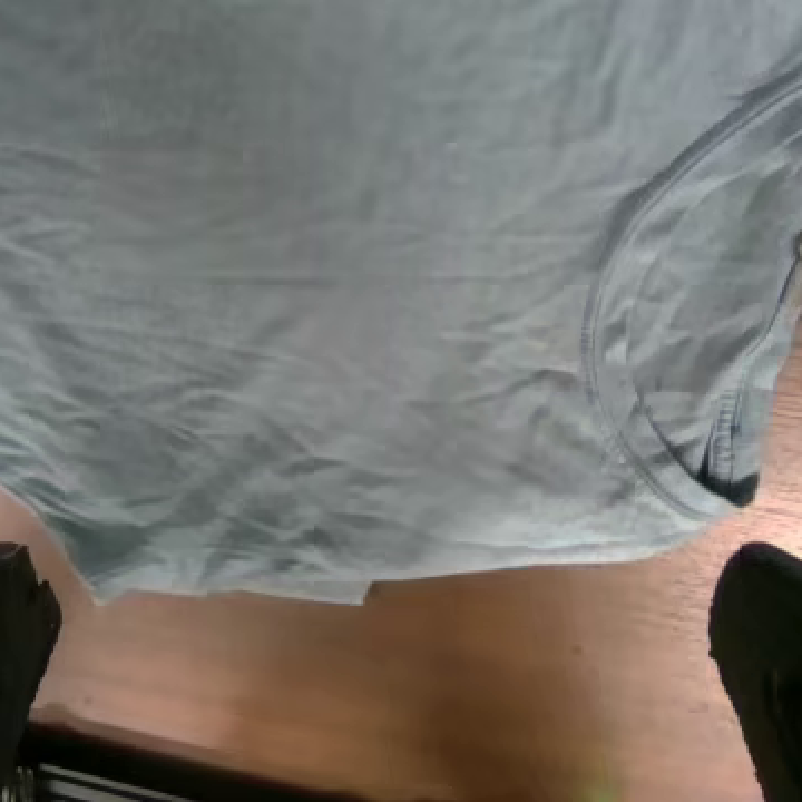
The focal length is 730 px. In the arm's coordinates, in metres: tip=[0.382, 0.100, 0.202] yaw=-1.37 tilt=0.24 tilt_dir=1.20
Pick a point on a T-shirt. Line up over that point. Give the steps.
T-shirt: pixel (324, 279)
Spot straight below the gripper: (490, 332)
Gap right in the image ≈ -0.071 m
Gap up in the image ≈ 0.019 m
Image right, in the arm's axes = (cos(yaw), sin(yaw)) = (cos(-1.37), sin(-1.37)) = (0.199, -0.980)
Image up, in the arm's axes = (-sin(yaw), cos(yaw)) = (0.980, 0.199)
Move = gap right × image right + gap up × image up = -0.071 × (0.199, -0.980) + 0.019 × (0.980, 0.199) = (0.004, 0.073) m
Goal = tip + move = (0.382, 0.100) + (0.004, 0.073) = (0.386, 0.173) m
Distance to move = √(0.004² + 0.073²) = 0.073 m
Lined up to begin with (within 0.02 m)? 0.073 ≥ 0.02, so no
